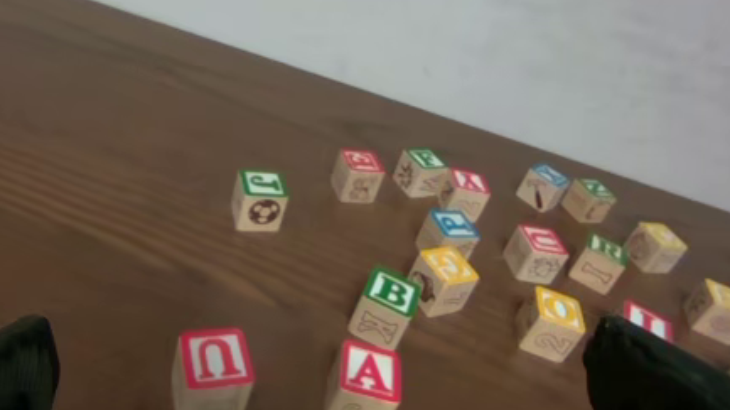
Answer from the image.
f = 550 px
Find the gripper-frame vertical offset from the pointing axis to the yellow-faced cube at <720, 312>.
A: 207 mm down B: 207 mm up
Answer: A: 207 mm down
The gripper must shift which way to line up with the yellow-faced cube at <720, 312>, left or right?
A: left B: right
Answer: B: right
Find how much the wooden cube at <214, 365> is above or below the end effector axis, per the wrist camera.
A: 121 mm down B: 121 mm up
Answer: A: 121 mm down
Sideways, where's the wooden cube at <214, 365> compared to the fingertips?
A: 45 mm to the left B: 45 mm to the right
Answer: A: 45 mm to the left
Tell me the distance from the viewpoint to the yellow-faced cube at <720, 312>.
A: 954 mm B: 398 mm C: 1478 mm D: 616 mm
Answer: B: 398 mm
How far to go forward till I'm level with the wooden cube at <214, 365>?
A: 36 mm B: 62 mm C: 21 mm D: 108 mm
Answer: D: 108 mm
